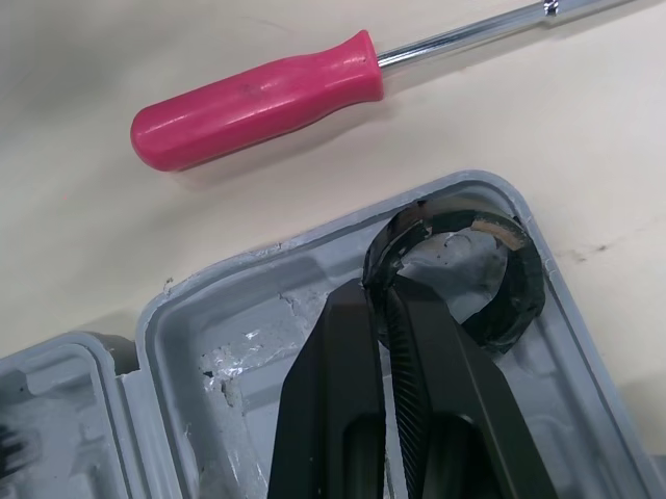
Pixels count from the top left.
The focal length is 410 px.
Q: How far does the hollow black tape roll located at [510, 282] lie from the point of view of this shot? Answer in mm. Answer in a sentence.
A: Looking through the camera, the hollow black tape roll located at [510, 282] is about 102 millimeters away.
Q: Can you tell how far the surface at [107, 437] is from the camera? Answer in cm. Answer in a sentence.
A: The surface at [107, 437] is at a depth of 12 centimeters.
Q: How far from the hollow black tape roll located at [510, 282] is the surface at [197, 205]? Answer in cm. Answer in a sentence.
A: Going straight from the surface at [197, 205] to the hollow black tape roll located at [510, 282] covers 12 centimeters.
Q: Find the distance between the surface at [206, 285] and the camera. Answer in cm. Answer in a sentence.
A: The distance between the lens and the surface at [206, 285] is 13 centimeters.
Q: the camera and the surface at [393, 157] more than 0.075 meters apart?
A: Yes
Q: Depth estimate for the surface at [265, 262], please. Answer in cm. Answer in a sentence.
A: The camera is separated from the surface at [265, 262] by 13 centimeters.
